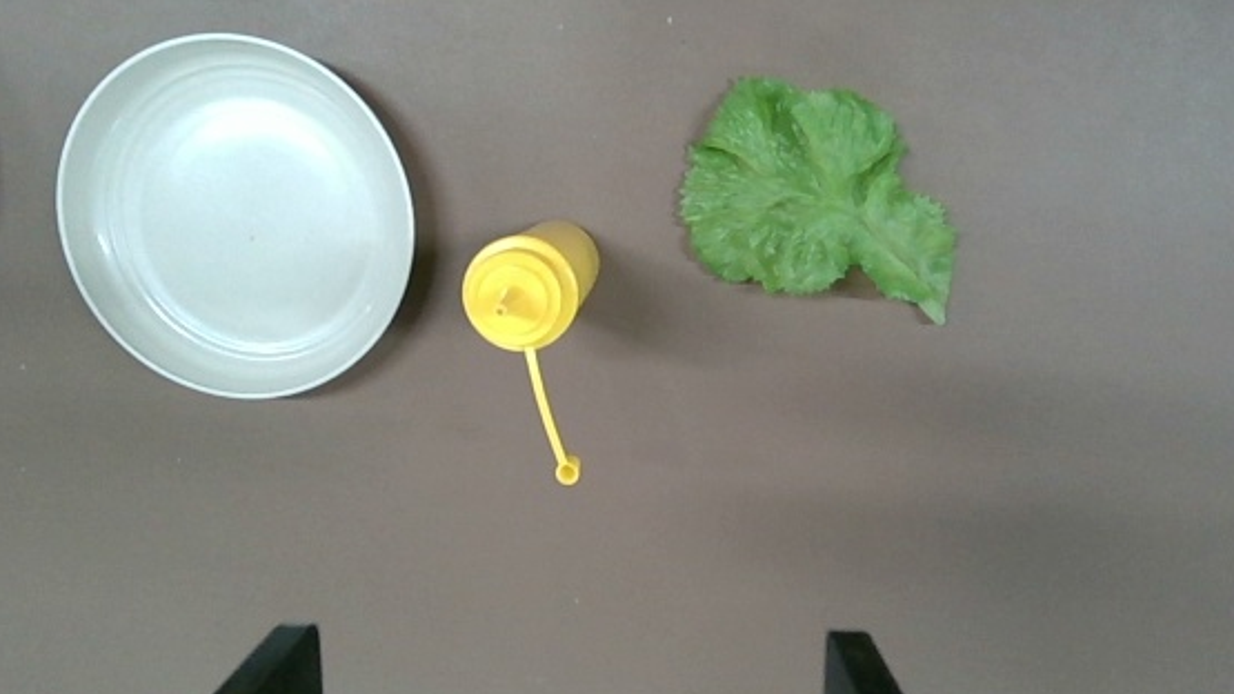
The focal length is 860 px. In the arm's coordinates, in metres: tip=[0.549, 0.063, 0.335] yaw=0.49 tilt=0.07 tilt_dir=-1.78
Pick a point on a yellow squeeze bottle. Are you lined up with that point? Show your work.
Yellow squeeze bottle: pixel (530, 283)
Where the gripper would land: (638, 342)
Error right in the image ≈ -0.037 m
Error up in the image ≈ 0.052 m
Image right, in the arm's axes = (cos(yaw), sin(yaw)) = (cos(0.49), sin(0.49)) = (0.882, 0.471)
Image up, in the arm's axes = (-sin(yaw), cos(yaw)) = (-0.471, 0.882)
Move = error right × image right + error up × image up = -0.037 × (0.882, 0.471) + 0.052 × (-0.471, 0.882) = (-0.057, 0.028) m
Target = tip + move = (0.549, 0.063) + (-0.057, 0.028) = (0.492, 0.091) m
Length of the move = √((-0.057)² + 0.028²) = 0.064 m
Lined up (within 0.02 m)? 0.064 ≥ 0.02, so no
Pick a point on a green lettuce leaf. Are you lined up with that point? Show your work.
Green lettuce leaf: pixel (797, 199)
Where the gripper would land: (638, 342)
Error right in the image ≈ 0.087 m
Error up in the image ≈ 0.082 m
Image right, in the arm's axes = (cos(yaw), sin(yaw)) = (cos(0.49), sin(0.49)) = (0.882, 0.471)
Image up, in the arm's axes = (-sin(yaw), cos(yaw)) = (-0.471, 0.882)
Move = error right × image right + error up × image up = 0.087 × (0.882, 0.471) + 0.082 × (-0.471, 0.882) = (0.038, 0.113) m
Target = tip + move = (0.549, 0.063) + (0.038, 0.113) = (0.587, 0.176) m
Length of the move = √(0.038² + 0.113²) = 0.119 m
Lined up (within 0.02 m)? 0.119 ≥ 0.02, so no
